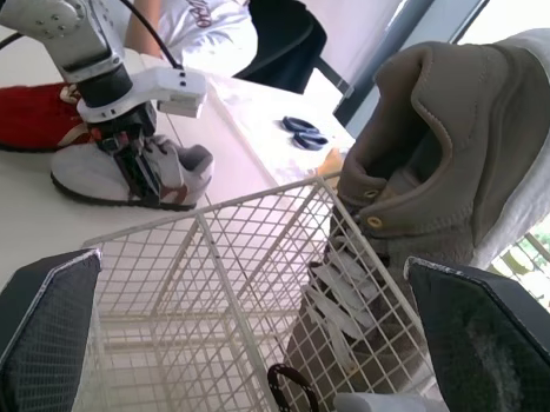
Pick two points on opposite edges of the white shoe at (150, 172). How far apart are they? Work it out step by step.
Actual span ≈ 15.6 cm
Edges: (52, 164), (210, 177)
Span in the image = √((210 − 52)² + (177 − 164)²) = 159 px
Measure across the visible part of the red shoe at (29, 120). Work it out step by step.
Actual span ≈ 6.1 cm
Edges: (27, 88), (31, 151)
Span in the image = √((31 − 27)² + (151 − 88)²) = 63 px
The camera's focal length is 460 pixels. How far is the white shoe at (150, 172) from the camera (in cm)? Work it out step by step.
Depth = focal length × actual span ÷ span in the image = 460 × 15.6 ÷ 159 = 45.1 cm
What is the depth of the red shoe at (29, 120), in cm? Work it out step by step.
Depth = focal length × actual span ÷ span in the image = 460 × 6.1 ÷ 63 = 44.5 cm
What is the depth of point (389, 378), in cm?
26.4
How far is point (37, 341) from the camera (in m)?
0.069
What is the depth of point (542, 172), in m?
0.215
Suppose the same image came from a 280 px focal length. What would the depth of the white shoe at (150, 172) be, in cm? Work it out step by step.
Depth = focal length × actual span ÷ span in the image = 280 × 15.6 ÷ 159 = 27.5 cm
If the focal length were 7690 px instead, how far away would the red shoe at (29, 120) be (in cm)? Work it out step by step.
Depth = focal length × actual span ÷ span in the image = 7690 × 6.1 ÷ 63 = 744.6 cm
